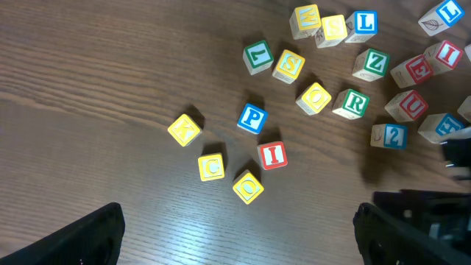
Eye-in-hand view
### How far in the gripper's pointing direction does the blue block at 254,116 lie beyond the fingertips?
8 inches

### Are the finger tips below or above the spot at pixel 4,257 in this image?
above

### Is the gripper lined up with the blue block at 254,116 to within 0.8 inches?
nope

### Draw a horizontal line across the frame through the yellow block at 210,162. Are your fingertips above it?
nope

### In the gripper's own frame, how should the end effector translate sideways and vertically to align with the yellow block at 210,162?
left 1 inch, then down 4 inches

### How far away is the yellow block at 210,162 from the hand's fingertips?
8 inches

